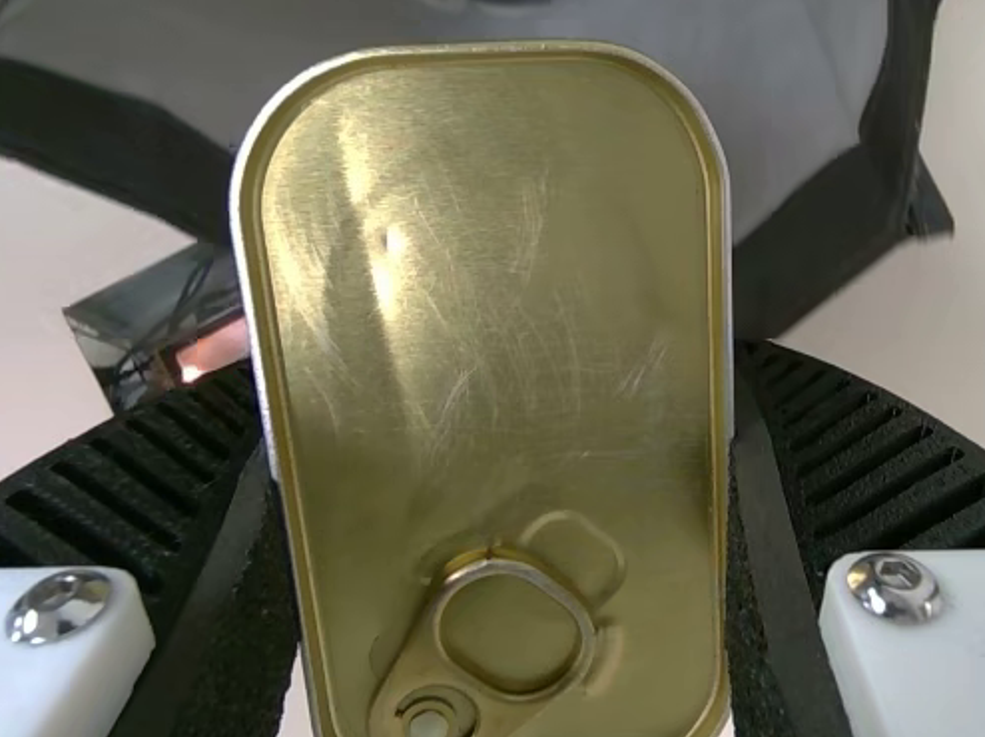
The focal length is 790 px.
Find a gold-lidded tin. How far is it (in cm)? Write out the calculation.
Position in the image: (485, 245)
Endpoints: (265, 418), (728, 411)
Apparent span = √((728 - 265)² + (418 - 411)²) = 463 px
Physical span ≈ 5.3 cm
Distance = focal length · physical span / apparent span = 790 · 5.3 / 463 = 9.0 cm
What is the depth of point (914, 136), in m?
0.162
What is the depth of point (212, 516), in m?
0.080
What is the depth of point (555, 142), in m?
0.087
